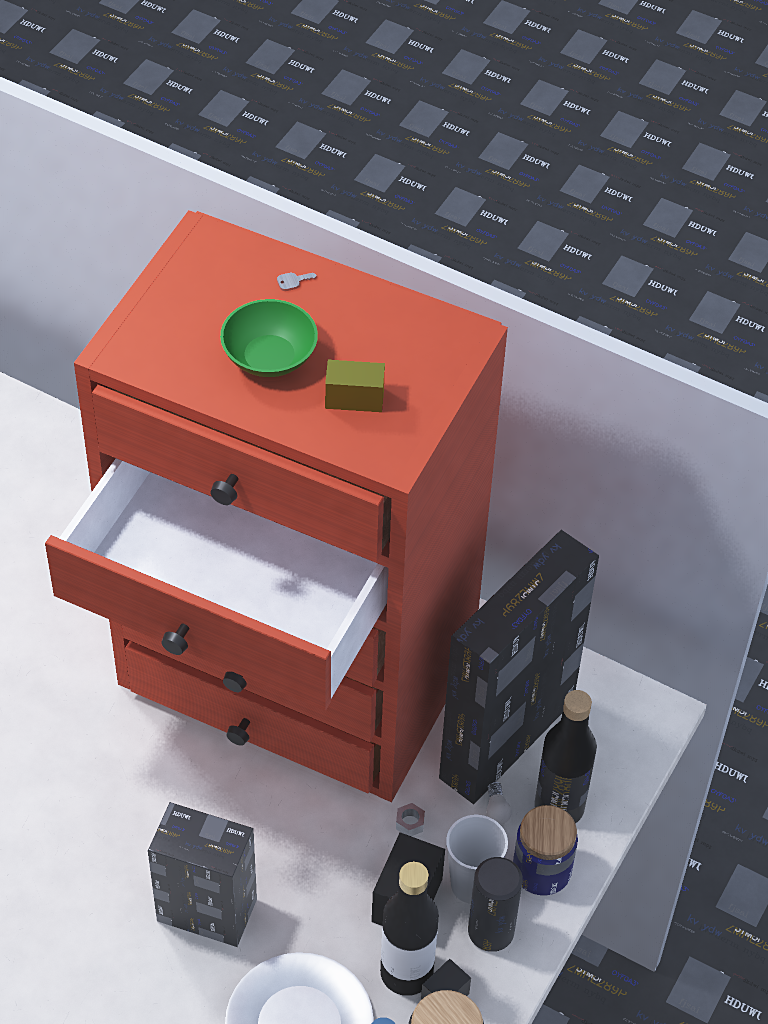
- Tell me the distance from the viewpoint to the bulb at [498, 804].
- around 8 feet
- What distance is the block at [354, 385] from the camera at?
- around 7 feet
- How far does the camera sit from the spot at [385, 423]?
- around 7 feet
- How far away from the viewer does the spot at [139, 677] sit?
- around 9 feet
